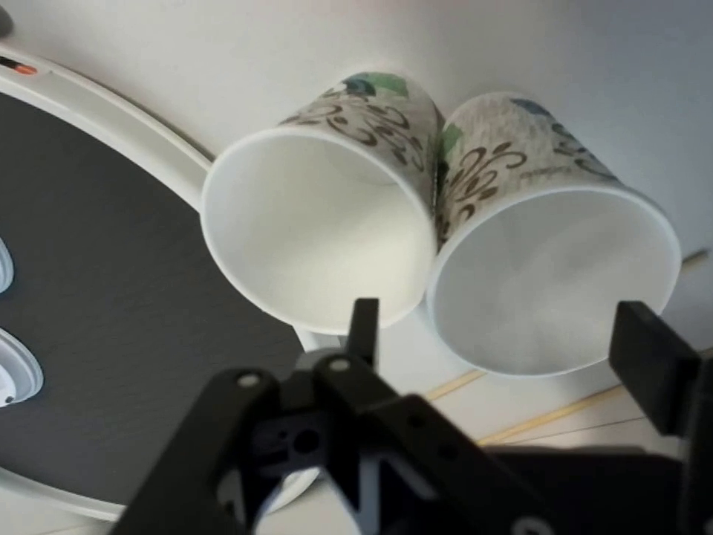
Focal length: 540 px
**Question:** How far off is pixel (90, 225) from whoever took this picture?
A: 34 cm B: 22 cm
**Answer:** A: 34 cm

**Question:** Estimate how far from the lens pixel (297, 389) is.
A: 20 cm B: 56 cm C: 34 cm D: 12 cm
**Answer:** D: 12 cm

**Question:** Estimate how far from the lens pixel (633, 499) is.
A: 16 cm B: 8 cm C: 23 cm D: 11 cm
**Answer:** B: 8 cm

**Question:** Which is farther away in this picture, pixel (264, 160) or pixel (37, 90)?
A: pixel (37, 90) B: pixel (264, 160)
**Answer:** A: pixel (37, 90)

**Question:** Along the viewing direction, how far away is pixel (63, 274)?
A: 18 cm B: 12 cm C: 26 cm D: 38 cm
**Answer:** D: 38 cm

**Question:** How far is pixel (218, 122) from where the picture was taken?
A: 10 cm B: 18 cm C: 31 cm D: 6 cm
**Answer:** C: 31 cm

